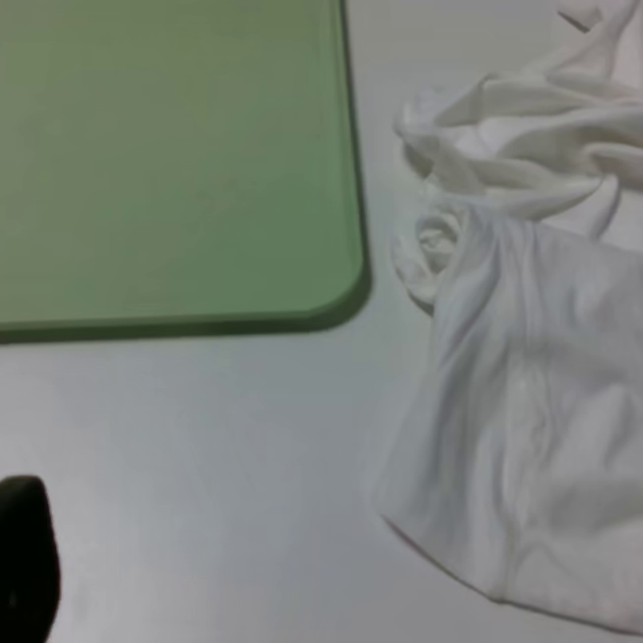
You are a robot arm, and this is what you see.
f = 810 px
Q1. I need the distance between the fingertips and the white fabric at (586,418). Answer in inches. Answer in a sentence.
A1. Measured at the fingertips, my distance to the white fabric at (586,418) is 10.6 inches.

